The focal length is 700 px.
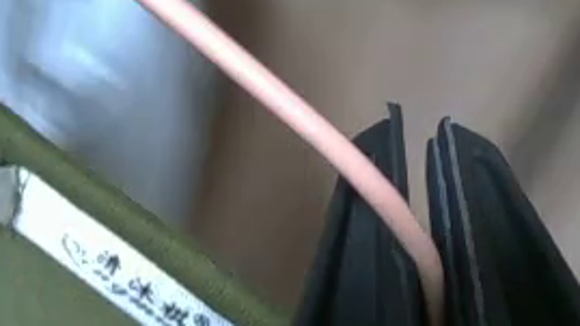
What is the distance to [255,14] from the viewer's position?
711 millimetres

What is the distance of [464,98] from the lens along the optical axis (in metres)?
0.700

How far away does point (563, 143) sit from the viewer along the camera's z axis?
703 mm

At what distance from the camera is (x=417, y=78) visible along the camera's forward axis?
705mm

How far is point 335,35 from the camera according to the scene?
700 millimetres

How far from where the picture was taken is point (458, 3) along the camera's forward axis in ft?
2.104

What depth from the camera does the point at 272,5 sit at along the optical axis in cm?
69.7

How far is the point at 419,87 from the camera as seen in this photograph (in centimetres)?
70.9
